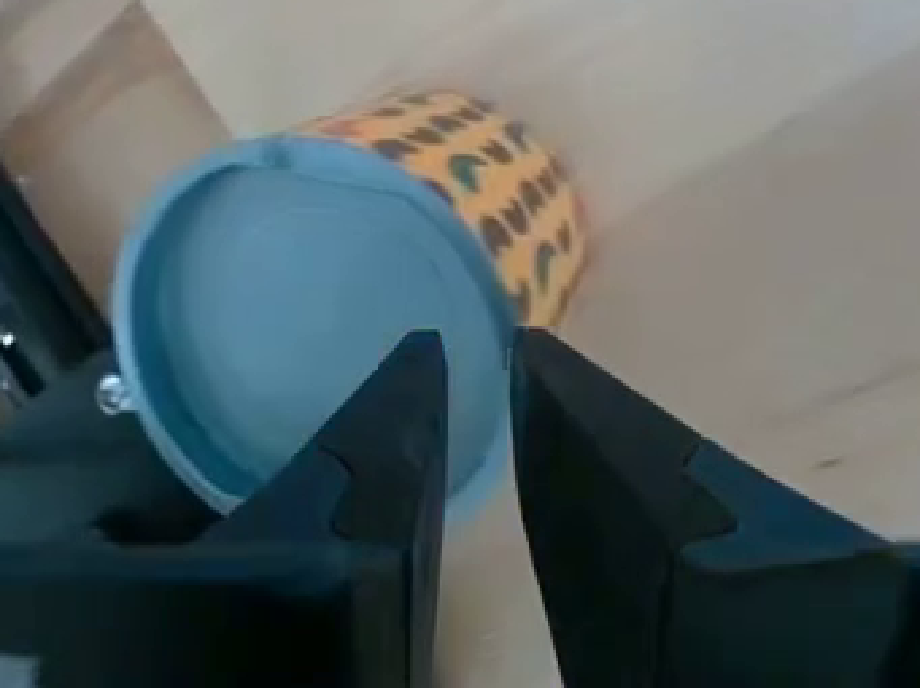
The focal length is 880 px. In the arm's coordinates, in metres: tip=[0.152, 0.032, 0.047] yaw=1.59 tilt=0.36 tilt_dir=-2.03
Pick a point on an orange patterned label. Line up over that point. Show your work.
Orange patterned label: at (489, 195)
Where the gripper would land: (508, 308)
Offset right in the picture ≈ -0.003 m
Offset up in the picture ≈ 0.018 m
Picture right, in the arm's axes = (cos(yaw), sin(yaw)) = (cos(1.59), sin(1.59)) = (-0.019, 1.000)
Picture up, in the arm's axes = (-sin(yaw), cos(yaw)) = (-1.000, -0.019)
Move = offset right × picture right + offset up × picture up = -0.003 × (-0.019, 1.000) + 0.018 × (-1.000, -0.019) = (-0.018, -0.003) m
Target = tip + move = (0.152, 0.032) + (-0.018, -0.003) = (0.134, 0.029) m
Length of the move = √((-0.018)² + (-0.003)²) = 0.018 m
Already lined up (within 0.02 m)? 0.018 < 0.02, so yes
